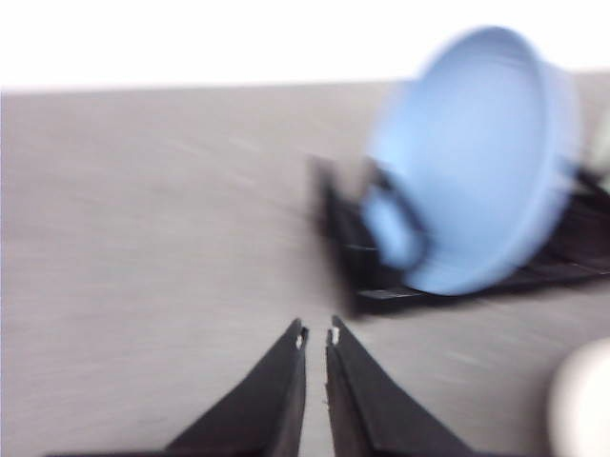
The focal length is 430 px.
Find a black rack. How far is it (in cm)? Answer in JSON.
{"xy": [575, 254], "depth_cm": 37.2}
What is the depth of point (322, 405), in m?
0.288
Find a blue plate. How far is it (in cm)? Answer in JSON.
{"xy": [475, 143], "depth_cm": 33.4}
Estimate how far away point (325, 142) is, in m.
0.561
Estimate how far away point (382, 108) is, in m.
0.644
